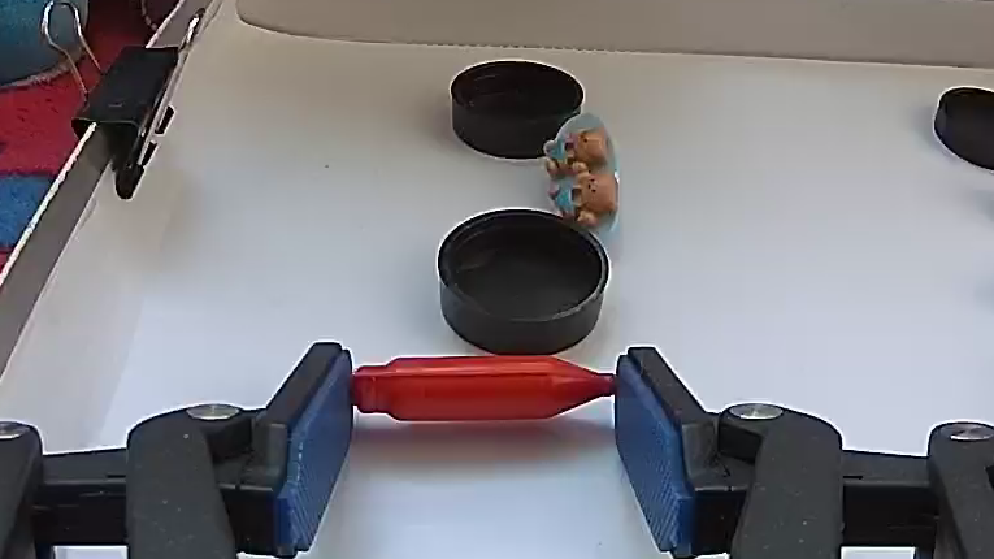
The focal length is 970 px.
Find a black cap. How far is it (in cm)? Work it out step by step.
Position in the image: (520, 276)
Edges: (439, 282), (607, 282)
Span in pixels = 607 - 439 = 168 px
Physical span: about 3.4 cm
Distance from the camera = focal length * physical span / span in pixels = 970 * 3.4 / 168 = 19.6 cm
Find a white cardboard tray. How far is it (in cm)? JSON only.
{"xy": [802, 246], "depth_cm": 21.7}
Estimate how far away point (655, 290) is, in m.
0.20
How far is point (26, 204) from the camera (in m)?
0.22
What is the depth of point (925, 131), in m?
0.26
